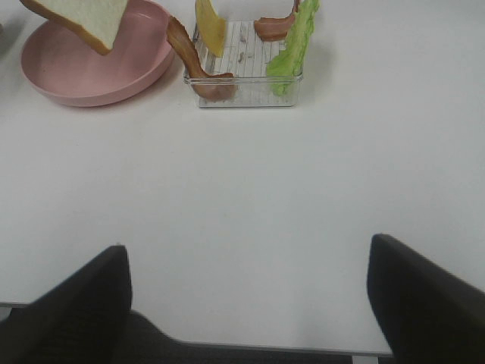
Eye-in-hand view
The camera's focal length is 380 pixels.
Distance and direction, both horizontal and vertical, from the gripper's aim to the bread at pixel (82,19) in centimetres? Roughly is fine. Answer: Left by 16 centimeters, then up by 7 centimeters.
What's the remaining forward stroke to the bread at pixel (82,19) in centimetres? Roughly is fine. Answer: 32 centimeters.
